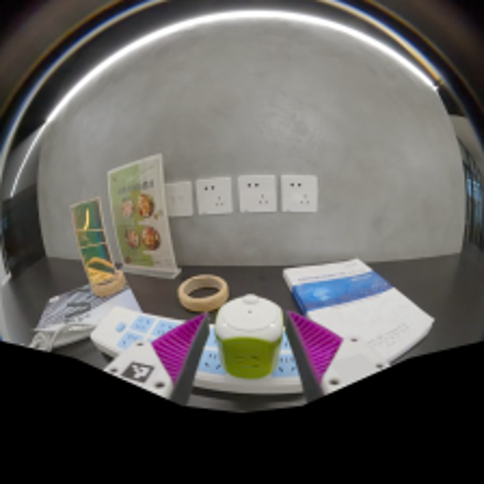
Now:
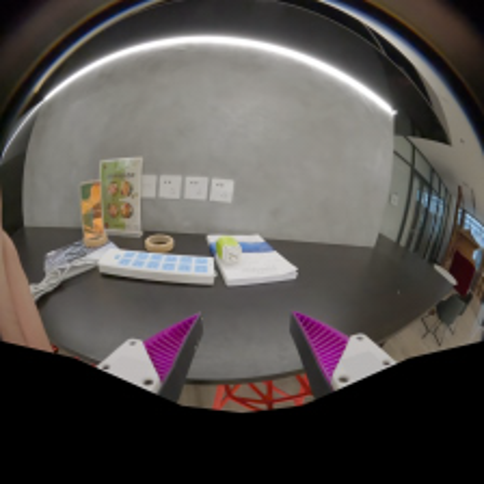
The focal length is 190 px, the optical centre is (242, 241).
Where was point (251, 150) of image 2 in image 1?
[332, 126]
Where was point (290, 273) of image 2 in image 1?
[428, 330]
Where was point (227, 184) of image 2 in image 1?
[308, 183]
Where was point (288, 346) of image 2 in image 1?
out of view
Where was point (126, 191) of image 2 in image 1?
[145, 209]
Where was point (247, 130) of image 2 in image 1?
[318, 100]
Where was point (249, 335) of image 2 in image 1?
out of view
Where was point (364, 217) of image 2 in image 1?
[455, 215]
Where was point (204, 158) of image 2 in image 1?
[263, 144]
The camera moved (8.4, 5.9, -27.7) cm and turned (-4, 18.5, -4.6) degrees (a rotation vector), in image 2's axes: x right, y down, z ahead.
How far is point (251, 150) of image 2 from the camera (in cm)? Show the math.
Same point in image 1: (332, 126)
Lens distortion: too large to triangulate
Depth by eye ≈ 67.5 cm
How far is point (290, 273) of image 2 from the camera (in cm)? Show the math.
Same point in image 1: (428, 330)
Lens distortion: too large to triangulate
Depth by eye ≈ 52.6 cm
